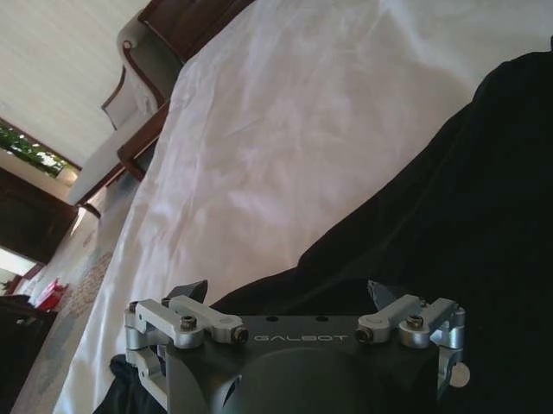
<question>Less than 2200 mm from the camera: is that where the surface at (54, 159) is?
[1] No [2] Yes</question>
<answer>1</answer>
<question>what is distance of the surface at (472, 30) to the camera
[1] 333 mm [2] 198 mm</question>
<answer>1</answer>
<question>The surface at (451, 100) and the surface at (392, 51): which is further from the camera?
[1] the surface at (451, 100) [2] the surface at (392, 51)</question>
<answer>2</answer>
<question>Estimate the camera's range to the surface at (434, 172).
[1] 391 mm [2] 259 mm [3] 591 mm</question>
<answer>2</answer>
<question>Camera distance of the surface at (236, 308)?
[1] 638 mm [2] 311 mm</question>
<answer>2</answer>
